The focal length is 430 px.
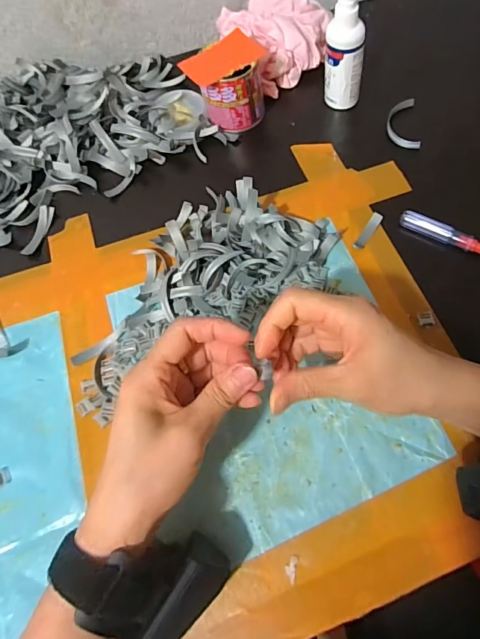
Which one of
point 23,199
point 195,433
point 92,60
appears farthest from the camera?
point 92,60

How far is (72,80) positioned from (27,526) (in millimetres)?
431

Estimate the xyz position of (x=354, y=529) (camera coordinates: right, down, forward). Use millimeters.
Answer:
(82, 141, 312)

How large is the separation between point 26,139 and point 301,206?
31.9cm

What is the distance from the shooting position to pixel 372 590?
29.7 cm

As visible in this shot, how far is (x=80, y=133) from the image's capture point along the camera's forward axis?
18.28 inches

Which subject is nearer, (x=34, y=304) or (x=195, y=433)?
(x=195, y=433)

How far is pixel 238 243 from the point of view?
1.276 feet

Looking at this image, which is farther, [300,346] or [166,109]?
[166,109]

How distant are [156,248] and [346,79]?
26.6 centimetres

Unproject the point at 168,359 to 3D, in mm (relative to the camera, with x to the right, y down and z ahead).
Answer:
(-42, 21, 278)

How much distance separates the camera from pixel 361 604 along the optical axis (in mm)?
297

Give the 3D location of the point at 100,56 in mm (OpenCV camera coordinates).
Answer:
(-170, -327, 512)

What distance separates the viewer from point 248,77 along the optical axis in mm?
406

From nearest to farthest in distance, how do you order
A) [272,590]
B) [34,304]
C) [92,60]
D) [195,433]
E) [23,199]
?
1. [195,433]
2. [272,590]
3. [34,304]
4. [23,199]
5. [92,60]

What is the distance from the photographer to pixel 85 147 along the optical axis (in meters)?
0.468

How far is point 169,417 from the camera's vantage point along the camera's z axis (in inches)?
10.81

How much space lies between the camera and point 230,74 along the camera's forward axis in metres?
0.400

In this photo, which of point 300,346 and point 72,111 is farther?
point 72,111

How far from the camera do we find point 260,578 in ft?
1.029

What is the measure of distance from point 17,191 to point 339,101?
360mm

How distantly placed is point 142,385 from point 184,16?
0.466 m

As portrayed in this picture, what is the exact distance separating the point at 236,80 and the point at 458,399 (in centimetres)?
35.0
